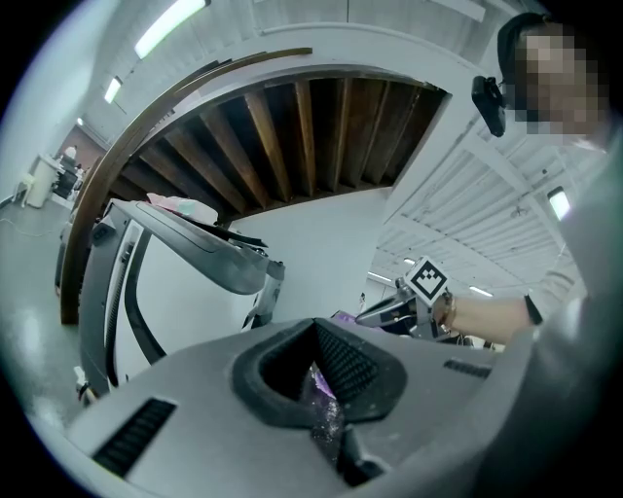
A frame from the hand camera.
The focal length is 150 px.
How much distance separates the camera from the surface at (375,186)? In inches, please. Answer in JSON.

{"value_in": 64.4}

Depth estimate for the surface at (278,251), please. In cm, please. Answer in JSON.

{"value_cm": 155.9}

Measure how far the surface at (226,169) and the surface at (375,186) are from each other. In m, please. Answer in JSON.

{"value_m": 1.604}

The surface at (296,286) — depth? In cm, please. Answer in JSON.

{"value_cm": 147.4}

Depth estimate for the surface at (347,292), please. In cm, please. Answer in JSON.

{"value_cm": 145.8}

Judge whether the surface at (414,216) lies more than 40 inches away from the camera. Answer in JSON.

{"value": true}

